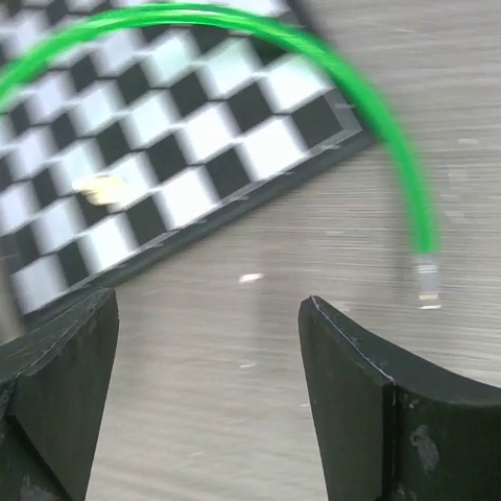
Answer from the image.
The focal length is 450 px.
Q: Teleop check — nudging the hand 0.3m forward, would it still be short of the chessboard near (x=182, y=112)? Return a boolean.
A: false
